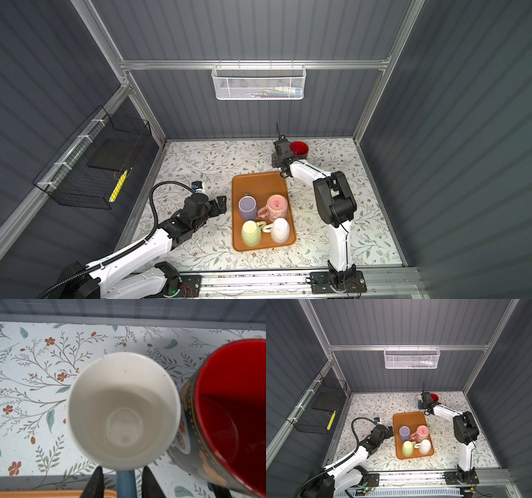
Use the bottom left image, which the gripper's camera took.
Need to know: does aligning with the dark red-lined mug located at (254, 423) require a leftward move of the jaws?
no

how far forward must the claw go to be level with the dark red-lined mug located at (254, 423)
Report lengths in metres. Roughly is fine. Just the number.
0.06

